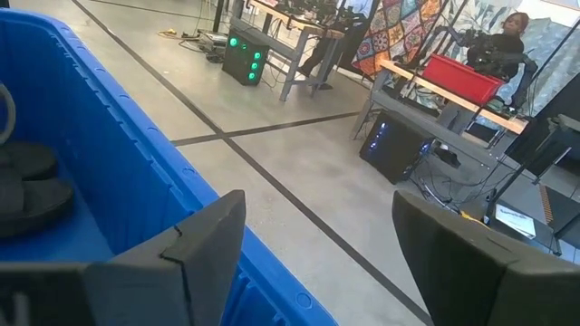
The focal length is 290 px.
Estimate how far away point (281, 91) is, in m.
3.419
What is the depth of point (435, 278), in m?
0.078
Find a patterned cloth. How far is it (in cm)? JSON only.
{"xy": [403, 18], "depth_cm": 456.4}
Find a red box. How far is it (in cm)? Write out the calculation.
Pixel: (454, 76)
Endpoints: (456, 93), (468, 66)
Apparent size = √((468 − 456)² + (93 − 66)²) = 30 px
True size ≈ 21.8 cm
Distance from the camera = focal length × true size / apparent size = 290 × 21.8 / 30 = 210.7 cm
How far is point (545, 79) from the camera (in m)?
3.754
